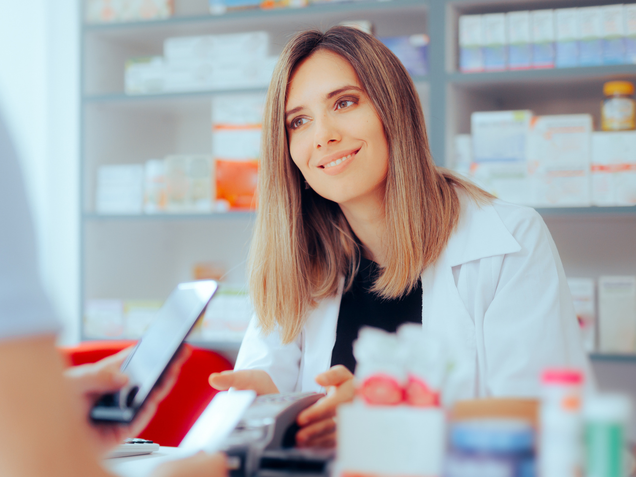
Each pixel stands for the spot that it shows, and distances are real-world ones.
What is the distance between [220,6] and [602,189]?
1.45m

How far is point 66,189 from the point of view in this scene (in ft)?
10.7

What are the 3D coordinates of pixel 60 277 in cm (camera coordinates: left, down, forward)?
(112, 17, 322)

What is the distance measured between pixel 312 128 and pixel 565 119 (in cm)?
95

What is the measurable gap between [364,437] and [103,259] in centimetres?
248

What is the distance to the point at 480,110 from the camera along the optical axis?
2.64 meters

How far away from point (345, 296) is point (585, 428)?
1170 millimetres

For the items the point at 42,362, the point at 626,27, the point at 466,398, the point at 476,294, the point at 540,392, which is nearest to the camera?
the point at 42,362

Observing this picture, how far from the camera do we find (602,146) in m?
2.22

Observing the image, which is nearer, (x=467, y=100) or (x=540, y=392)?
(x=540, y=392)

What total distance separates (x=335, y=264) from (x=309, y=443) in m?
0.84

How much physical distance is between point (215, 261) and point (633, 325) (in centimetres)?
165

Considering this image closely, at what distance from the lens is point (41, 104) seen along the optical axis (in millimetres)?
3222

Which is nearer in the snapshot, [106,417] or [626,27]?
[106,417]

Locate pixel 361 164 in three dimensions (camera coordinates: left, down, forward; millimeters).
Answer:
(-98, -166, 1675)

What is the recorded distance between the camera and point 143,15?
281cm

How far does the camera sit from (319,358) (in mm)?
1638

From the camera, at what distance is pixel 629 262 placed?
2.55m

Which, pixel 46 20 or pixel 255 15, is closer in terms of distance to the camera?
pixel 255 15

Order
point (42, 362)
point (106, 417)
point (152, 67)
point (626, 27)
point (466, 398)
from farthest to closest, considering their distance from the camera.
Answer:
point (152, 67) > point (626, 27) > point (106, 417) > point (466, 398) > point (42, 362)

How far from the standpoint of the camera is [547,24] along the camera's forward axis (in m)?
2.30

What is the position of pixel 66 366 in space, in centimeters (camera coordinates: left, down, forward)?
(20, 10, 58)

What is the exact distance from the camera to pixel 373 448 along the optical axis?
60 centimetres
